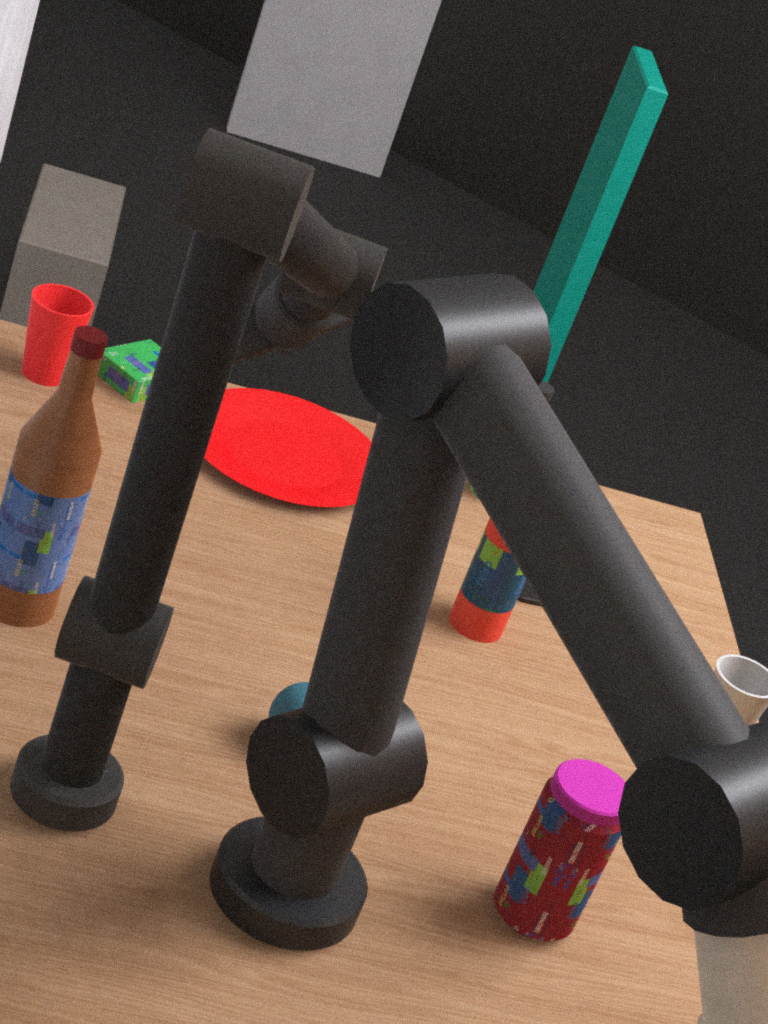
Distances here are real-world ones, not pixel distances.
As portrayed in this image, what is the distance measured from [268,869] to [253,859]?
2.5cm

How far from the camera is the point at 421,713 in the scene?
78.97 inches

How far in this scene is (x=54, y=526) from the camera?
1858 millimetres

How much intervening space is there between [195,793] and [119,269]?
2.98 metres

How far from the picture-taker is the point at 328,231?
1.59m

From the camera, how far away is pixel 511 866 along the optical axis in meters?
1.77

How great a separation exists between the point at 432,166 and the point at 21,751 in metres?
4.22

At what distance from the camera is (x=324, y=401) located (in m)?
4.43

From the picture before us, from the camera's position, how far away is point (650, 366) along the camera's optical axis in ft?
16.83

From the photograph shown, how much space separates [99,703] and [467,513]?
796mm

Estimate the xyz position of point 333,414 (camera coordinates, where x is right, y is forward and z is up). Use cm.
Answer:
(-6.0, 242.5, 11.6)

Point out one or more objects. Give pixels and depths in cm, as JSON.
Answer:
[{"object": "cup", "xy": [52, 330], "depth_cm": 224.9}, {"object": "bottle", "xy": [50, 488], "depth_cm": 183.3}]

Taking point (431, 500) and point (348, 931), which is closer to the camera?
point (431, 500)

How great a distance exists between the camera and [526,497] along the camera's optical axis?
4.569ft

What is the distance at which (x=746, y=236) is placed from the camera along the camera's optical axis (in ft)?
17.55

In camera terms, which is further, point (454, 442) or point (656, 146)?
point (656, 146)

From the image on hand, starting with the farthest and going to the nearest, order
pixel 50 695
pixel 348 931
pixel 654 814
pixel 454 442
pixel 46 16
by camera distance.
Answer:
pixel 46 16
pixel 50 695
pixel 348 931
pixel 454 442
pixel 654 814

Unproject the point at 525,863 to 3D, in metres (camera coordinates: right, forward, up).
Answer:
(0.122, 1.752, -0.303)
